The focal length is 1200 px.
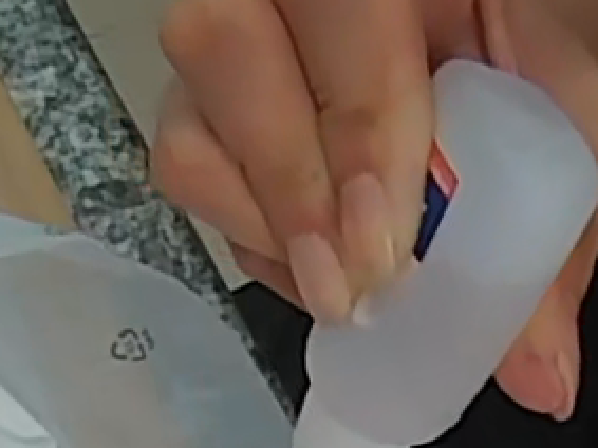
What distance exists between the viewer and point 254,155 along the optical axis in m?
0.160

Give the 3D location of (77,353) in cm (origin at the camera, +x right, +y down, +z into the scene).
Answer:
(-5.9, 3.4, 31.6)

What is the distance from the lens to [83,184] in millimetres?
356

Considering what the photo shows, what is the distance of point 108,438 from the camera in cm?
31.0

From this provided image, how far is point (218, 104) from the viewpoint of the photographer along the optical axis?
6.19 inches

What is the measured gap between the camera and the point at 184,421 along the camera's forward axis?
0.314 m

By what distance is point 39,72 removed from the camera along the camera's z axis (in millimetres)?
374

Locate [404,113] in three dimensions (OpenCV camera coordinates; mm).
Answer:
(13, -14, 152)

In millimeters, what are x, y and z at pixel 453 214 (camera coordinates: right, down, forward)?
(19, -1, 147)

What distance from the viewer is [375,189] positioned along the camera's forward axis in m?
0.151

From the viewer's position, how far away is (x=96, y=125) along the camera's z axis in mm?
365

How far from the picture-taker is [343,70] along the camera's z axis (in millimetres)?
150

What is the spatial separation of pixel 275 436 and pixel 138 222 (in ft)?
0.255

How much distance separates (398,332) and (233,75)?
0.129ft

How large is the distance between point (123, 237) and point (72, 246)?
0.042 m
